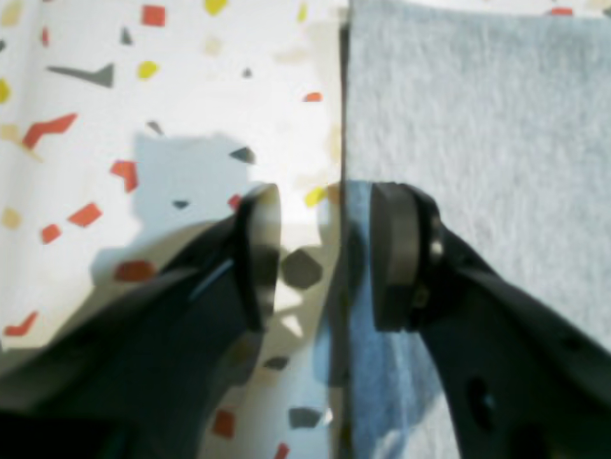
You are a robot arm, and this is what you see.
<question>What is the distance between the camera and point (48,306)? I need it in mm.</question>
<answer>121 mm</answer>
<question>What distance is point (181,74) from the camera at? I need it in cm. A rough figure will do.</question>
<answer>14 cm</answer>
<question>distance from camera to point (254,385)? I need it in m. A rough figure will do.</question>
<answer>0.12 m</answer>
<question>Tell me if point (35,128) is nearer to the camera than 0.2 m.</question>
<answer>yep</answer>
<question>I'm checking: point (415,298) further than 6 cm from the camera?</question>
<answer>yep</answer>
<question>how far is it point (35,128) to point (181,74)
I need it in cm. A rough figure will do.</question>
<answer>6 cm</answer>
